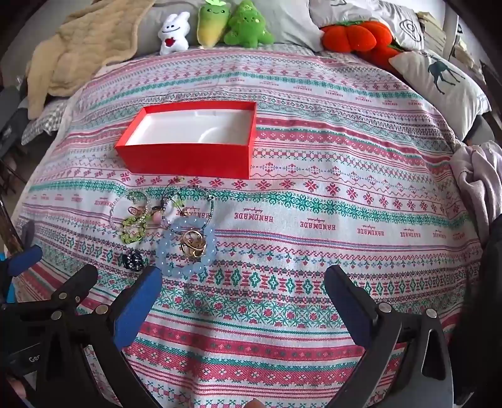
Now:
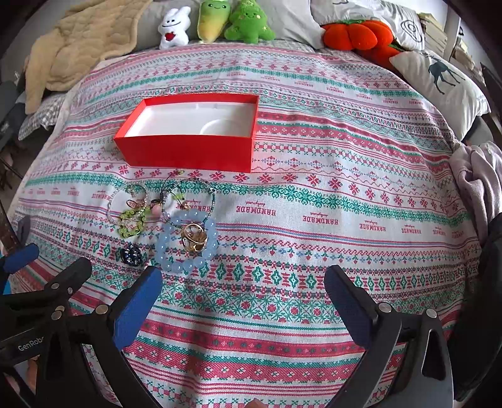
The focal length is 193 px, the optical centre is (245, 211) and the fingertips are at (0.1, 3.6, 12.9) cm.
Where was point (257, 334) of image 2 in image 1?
[254, 337]
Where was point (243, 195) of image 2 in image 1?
[241, 202]
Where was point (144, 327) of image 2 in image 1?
[145, 329]
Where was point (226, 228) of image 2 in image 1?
[224, 234]
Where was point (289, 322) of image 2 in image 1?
[285, 326]
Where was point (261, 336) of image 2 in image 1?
[258, 340]
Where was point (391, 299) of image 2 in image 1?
[389, 304]
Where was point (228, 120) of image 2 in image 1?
[227, 127]
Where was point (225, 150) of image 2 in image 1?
[223, 158]
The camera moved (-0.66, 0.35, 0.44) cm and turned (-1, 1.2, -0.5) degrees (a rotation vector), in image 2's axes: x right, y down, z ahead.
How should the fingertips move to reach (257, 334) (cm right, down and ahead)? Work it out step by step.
In image 1: (254, 337)
Lens distortion: too large to triangulate
Depth ~ 14.2 cm
Right of the camera ~ 1.0 cm
Down from the camera ~ 10.5 cm
From the fingertips = (right, down, depth) - fingertips = (1.0, 10.5, 14.2) - (0.1, 3.6, 12.9) = (0.9, 6.9, 1.3) cm
Is that point where the fingertips would close? no
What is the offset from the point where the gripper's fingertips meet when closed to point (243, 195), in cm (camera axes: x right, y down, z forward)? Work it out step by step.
In image 1: (241, 202)
Lens distortion: small
With the camera's turn undone = (241, 202) rotated by (1, -1.2, 0.5) degrees = (237, 199)
Disparity in x = 237 - 243 = -6 px, too small to triangulate
Depth ~ 21.5 cm
Right of the camera = (x - centre x) * depth / focal length = (243 - 245) * 21.5 / 193 = -0.2 cm
Down from the camera = (y - centre y) * depth / focal length = (195 - 211) * 21.5 / 193 = -1.8 cm
From the fingertips = (right, down, depth) - fingertips = (-0.2, -1.8, 21.5) - (0.1, 3.6, 12.9) = (-0.3, -5.4, 8.6) cm
Is that point where the fingertips would close? no
